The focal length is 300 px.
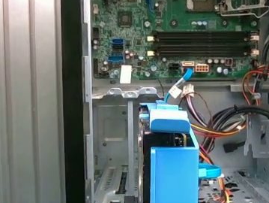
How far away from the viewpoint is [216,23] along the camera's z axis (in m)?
0.428

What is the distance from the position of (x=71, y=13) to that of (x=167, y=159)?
20.0 centimetres

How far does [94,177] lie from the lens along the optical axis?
0.413 meters

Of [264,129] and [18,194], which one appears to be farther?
[18,194]

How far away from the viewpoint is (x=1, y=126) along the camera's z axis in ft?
1.521

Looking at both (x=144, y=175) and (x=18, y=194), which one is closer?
(x=144, y=175)

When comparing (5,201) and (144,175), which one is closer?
(144,175)

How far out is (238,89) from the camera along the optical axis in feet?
1.436

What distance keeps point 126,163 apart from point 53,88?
6.30 inches

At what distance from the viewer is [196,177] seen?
0.122 metres

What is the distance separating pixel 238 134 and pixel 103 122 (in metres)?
0.207

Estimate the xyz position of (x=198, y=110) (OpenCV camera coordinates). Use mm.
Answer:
(97, 14, 447)

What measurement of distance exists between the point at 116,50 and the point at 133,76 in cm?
4.5

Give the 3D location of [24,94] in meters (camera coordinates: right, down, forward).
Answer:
(-0.169, -0.011, 0.460)

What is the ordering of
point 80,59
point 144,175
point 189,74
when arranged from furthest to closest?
1. point 189,74
2. point 80,59
3. point 144,175

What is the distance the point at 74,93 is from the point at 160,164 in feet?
0.578

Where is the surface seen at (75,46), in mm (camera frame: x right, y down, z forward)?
(-55, -52, 278)

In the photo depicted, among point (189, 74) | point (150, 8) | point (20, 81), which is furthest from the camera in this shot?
point (20, 81)

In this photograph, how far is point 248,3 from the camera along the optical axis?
421 mm

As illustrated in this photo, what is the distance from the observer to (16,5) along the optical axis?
17.71 inches

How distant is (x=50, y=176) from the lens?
46.9 centimetres

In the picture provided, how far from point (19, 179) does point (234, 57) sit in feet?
1.242

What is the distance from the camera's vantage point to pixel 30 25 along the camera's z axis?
1.481ft
